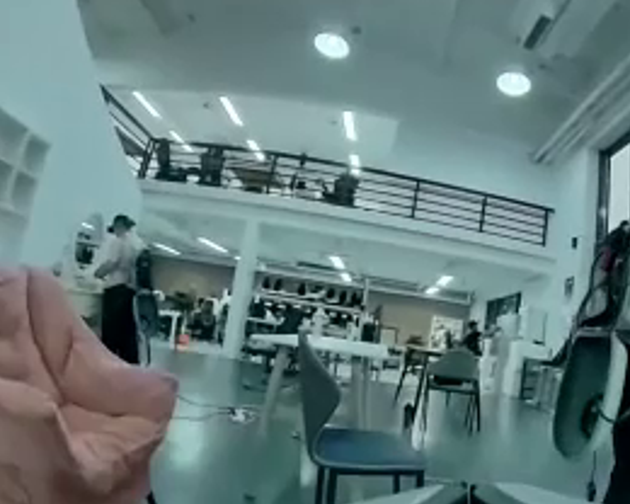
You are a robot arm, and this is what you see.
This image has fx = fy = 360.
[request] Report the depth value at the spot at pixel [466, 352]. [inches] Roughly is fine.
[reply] Maybe 110 in.
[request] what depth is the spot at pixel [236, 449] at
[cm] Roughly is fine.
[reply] 210 cm from the camera.
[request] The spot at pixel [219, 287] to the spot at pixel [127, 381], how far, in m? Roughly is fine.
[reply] About 7.78 m, straight-line.
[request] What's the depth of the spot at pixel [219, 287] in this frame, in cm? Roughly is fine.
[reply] I'd estimate 877 cm.
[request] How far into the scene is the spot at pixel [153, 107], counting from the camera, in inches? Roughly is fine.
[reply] Close to 355 in.
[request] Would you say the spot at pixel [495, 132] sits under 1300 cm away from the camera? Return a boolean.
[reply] true
